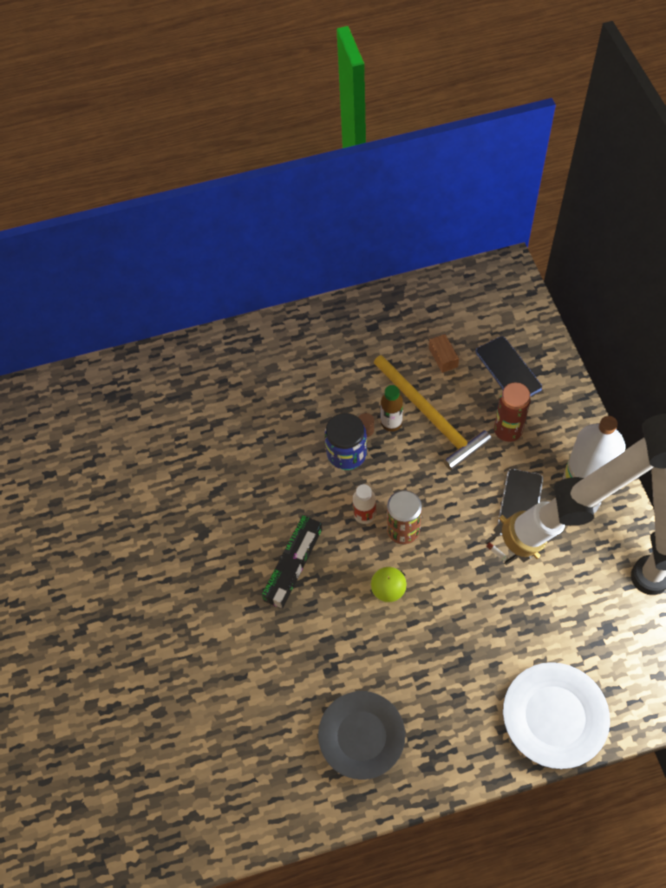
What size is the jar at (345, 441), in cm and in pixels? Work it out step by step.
Actual size ≈ 12.1 cm
Opposite edges: (343, 413), (347, 469)
Size in the image = √((347 − 343)² + (469 − 413)²) = 56 px
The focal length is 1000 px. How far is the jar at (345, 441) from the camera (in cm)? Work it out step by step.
Distance from the camera = focal length × actual size / size in the image = 1000 × 12.1 / 56 = 216.1 cm
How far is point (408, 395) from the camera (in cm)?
215.0
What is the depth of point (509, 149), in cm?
206.8
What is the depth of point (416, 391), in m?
2.15
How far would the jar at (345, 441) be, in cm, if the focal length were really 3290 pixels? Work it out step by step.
Distance from the camera = focal length × actual size / size in the image = 3290 × 12.1 / 56 = 710.9 cm
